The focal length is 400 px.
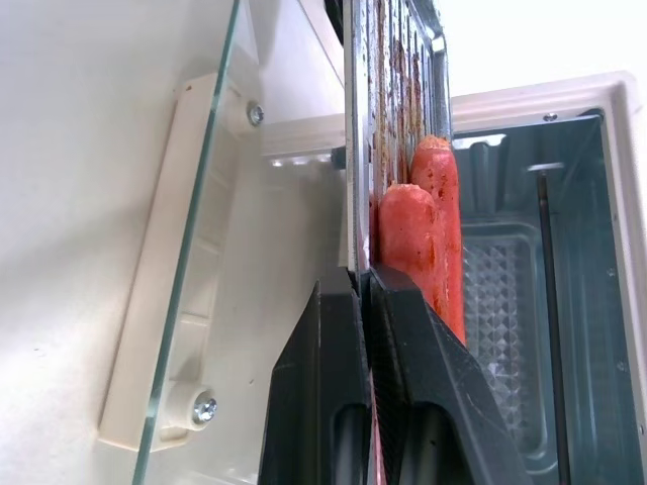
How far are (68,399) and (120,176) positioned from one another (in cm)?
8.8

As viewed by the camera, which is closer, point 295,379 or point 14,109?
point 295,379

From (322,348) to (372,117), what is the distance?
0.07 metres

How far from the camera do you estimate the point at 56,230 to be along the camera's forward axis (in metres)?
0.14

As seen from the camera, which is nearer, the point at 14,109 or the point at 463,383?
the point at 463,383

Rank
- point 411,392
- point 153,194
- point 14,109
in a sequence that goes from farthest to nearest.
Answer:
point 153,194 → point 14,109 → point 411,392

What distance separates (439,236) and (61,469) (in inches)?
5.86

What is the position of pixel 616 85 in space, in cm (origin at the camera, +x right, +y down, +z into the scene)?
(16.8, -8.8, 22.2)

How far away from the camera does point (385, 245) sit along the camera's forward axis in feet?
0.33

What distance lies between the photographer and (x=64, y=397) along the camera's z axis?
0.14 m

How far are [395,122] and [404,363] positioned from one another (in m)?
0.10

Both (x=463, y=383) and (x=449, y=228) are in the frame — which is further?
(x=449, y=228)

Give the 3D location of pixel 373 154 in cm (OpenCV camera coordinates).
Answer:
(1.5, -2.4, 10.9)

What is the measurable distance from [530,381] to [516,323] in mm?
48

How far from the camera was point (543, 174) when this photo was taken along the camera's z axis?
0.29 meters

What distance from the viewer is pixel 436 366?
0.06 m

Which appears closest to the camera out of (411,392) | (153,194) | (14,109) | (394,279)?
(411,392)

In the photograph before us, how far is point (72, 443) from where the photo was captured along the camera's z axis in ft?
0.46

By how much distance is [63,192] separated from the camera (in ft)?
0.47

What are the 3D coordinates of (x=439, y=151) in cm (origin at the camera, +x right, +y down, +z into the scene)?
(4.2, -3.2, 13.8)

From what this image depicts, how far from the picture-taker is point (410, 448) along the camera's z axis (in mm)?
60

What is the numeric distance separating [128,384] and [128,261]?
0.163ft

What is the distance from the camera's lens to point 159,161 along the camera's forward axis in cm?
18.3
